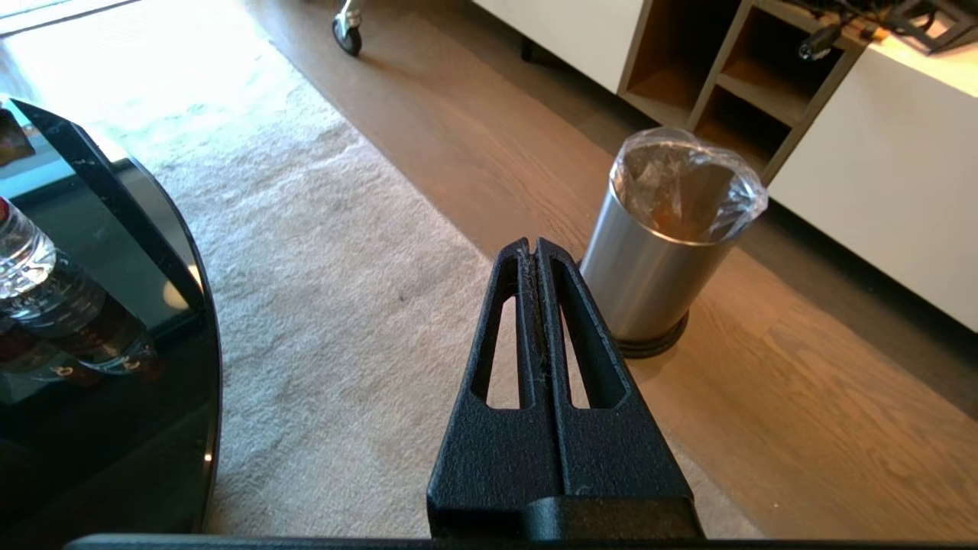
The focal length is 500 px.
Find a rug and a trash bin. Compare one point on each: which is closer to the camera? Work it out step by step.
Rug: at (348, 273), depth ≈ 94.1 cm
Trash bin: at (688, 193), depth ≈ 75.0 cm
Comparison: 75.0 < 94.1
Closer: trash bin
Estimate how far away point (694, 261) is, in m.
0.66
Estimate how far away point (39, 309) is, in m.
0.39
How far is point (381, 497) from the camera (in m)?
0.73
